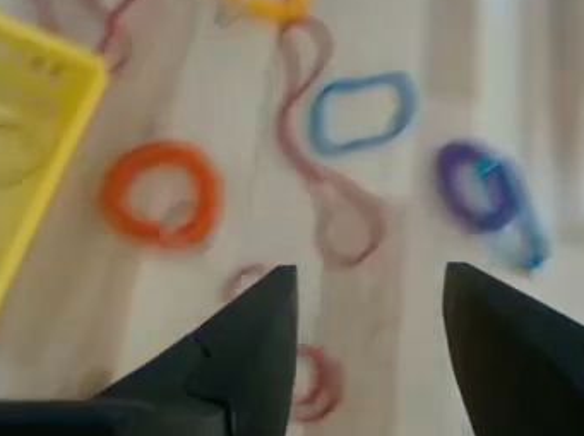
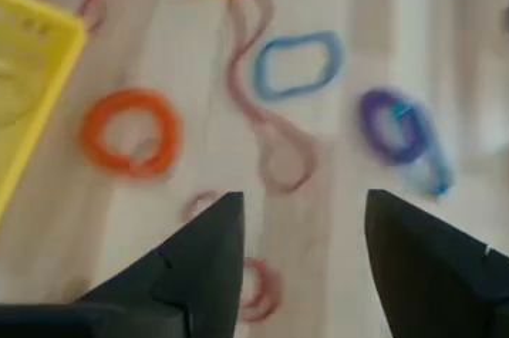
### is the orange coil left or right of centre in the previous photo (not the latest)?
left

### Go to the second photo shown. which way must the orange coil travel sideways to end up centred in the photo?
right

